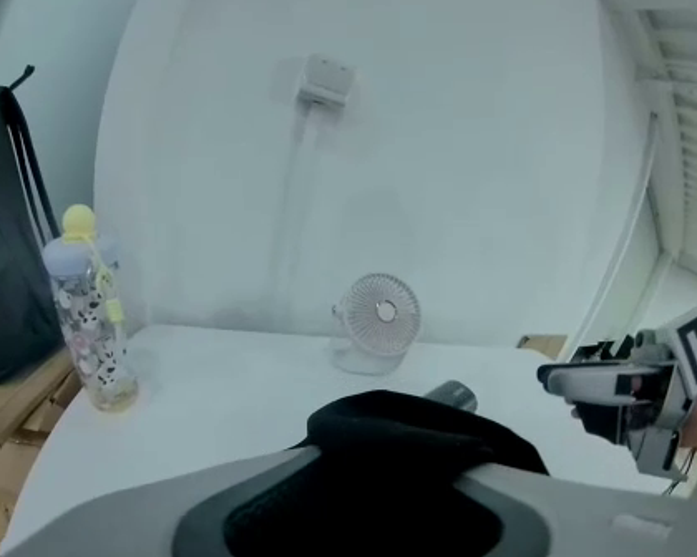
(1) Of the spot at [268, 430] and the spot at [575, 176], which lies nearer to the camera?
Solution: the spot at [268, 430]
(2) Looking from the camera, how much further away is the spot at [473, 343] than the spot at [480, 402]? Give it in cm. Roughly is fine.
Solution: ~41 cm
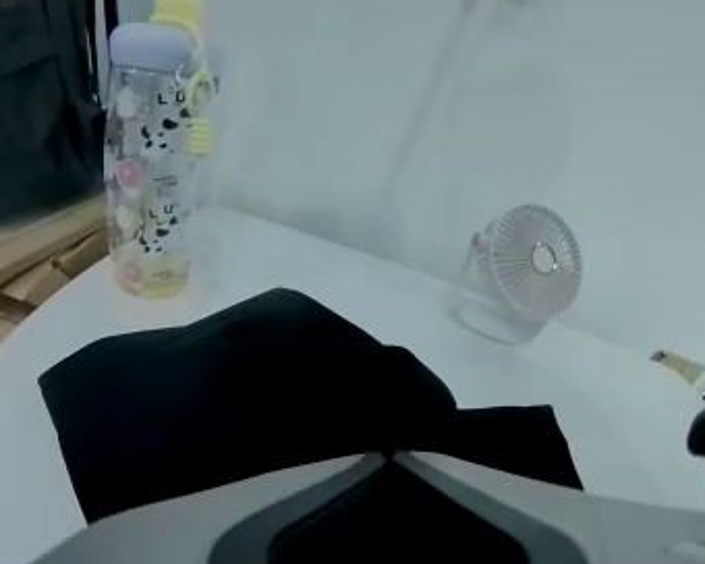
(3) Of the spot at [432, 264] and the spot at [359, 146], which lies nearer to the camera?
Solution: the spot at [359, 146]
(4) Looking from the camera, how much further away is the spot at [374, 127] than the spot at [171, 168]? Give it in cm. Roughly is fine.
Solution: ~22 cm
